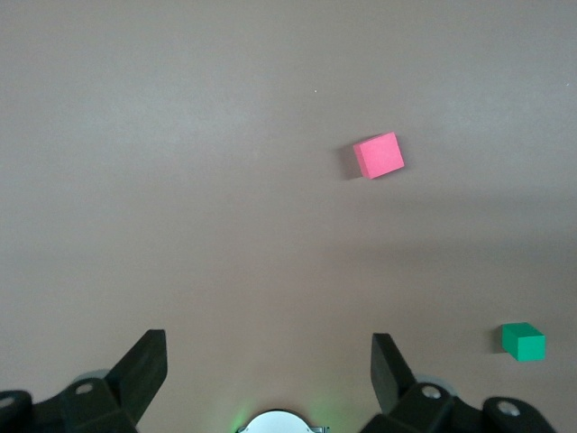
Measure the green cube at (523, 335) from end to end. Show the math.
True span: about 7.3 cm
Edge pixels: (523, 322), (523, 361)
Apparent span = 361 - 322 = 39 px
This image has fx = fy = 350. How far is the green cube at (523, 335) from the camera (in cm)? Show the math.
Distance from the camera = focal length * true span / apparent span = 350 * 7.3 / 39 = 65.5 cm
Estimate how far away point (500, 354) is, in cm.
69.2
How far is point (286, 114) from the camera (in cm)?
60.7
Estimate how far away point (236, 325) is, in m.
0.684
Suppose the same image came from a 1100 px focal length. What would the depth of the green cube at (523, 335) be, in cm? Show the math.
Distance from the camera = focal length * true span / apparent span = 1100 * 7.3 / 39 = 205.9 cm
